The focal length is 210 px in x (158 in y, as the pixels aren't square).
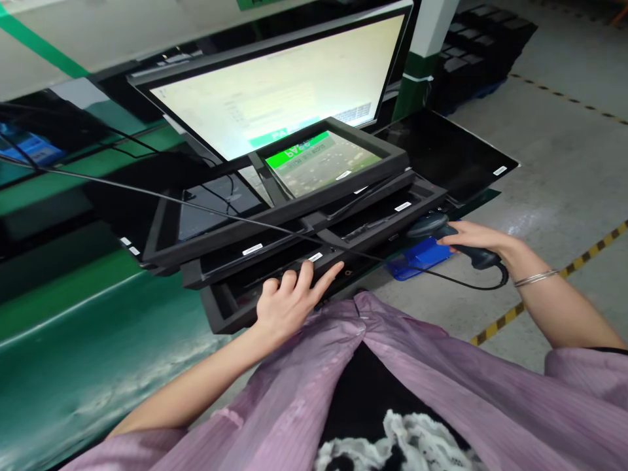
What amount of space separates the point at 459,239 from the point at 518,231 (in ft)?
4.853

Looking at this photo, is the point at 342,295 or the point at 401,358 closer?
the point at 401,358

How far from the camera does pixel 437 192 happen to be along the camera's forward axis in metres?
0.320

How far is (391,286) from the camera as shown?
1.168 metres

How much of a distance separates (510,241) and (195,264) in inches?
18.67

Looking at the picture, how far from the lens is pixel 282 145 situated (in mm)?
510

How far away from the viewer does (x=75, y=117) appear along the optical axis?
88.6 centimetres

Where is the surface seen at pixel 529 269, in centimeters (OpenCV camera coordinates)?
(30.7, 6.5, 24.8)

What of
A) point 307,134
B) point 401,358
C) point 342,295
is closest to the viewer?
point 401,358

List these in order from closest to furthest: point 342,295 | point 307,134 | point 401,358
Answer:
point 401,358, point 307,134, point 342,295

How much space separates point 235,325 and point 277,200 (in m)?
0.236

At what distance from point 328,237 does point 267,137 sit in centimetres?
34.8

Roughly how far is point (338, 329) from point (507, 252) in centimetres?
32.4

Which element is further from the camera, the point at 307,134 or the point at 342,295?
the point at 342,295

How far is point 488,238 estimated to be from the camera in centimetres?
28.2

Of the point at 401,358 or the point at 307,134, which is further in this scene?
the point at 307,134

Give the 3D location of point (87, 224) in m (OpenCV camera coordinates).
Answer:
(-0.588, -0.039, 0.658)

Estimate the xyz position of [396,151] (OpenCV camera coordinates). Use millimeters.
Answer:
(127, -171, 301)

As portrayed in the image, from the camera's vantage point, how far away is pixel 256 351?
0.864 feet

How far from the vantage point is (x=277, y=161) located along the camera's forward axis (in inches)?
20.79

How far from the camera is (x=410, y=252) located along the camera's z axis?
30.51 inches

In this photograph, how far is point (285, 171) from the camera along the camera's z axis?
0.538 metres

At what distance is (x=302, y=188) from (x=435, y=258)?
77.5 cm
